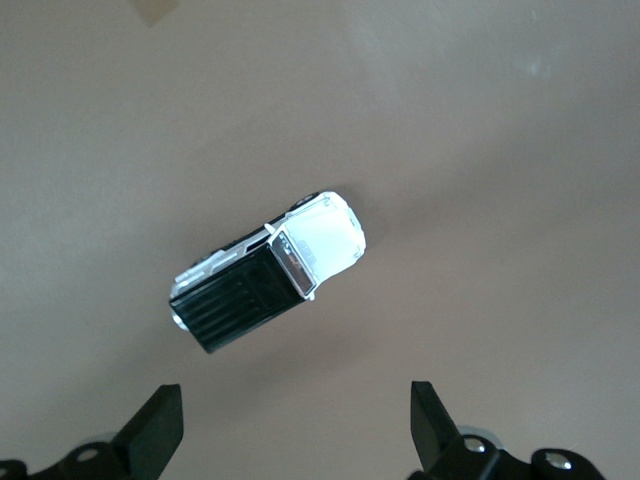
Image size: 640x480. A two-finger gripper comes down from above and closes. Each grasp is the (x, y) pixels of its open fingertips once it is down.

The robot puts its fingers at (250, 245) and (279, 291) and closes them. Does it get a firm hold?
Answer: No

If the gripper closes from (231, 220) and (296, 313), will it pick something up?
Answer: Yes

